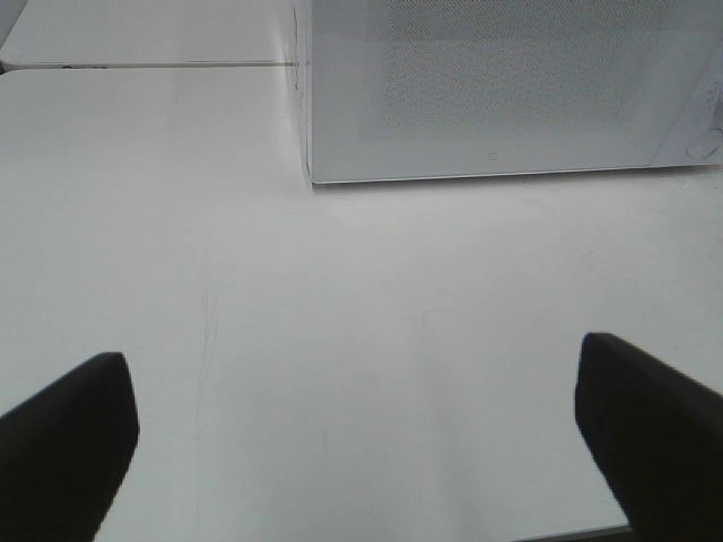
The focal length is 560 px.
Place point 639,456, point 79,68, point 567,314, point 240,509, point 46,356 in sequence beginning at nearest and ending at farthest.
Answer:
1. point 639,456
2. point 240,509
3. point 46,356
4. point 567,314
5. point 79,68

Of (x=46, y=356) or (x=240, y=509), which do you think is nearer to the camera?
(x=240, y=509)

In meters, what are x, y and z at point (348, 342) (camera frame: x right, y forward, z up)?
(-0.008, 0.432, -0.075)

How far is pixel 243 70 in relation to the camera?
2.269ft

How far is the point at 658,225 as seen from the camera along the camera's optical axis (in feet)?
1.76

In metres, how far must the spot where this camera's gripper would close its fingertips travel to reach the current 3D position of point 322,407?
0.29

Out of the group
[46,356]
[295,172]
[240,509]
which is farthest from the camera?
[295,172]

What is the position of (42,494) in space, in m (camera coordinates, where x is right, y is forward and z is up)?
(-0.050, 0.088, -0.039)

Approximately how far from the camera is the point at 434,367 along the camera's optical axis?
421mm

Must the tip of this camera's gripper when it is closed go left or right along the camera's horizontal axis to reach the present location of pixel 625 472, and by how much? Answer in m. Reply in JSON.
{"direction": "right", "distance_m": 0.050}

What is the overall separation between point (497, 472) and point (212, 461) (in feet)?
0.61

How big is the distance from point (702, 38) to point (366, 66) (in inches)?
11.08

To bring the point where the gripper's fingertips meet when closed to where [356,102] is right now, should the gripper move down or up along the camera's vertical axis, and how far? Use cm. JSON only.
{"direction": "up", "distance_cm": 15.2}

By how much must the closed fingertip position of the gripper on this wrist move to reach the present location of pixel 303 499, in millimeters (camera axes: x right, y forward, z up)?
(-35, 232, -127)

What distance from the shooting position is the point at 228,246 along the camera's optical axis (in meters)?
0.49

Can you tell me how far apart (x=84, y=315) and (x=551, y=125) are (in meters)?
0.43

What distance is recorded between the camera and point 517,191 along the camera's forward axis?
56.0 centimetres

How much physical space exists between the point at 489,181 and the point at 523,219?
0.06 meters

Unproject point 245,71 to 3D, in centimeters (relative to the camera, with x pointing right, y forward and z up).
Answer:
(-14.0, 69.0, 21.5)

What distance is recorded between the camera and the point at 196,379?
1.329ft

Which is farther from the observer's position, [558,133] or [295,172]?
[295,172]

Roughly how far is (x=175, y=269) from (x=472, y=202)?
0.930 feet

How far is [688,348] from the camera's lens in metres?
0.44

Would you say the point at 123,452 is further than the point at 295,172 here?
No

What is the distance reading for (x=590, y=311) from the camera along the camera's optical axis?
18.22 inches

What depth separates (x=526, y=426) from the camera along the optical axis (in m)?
0.39

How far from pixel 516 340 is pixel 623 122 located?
9.41 inches
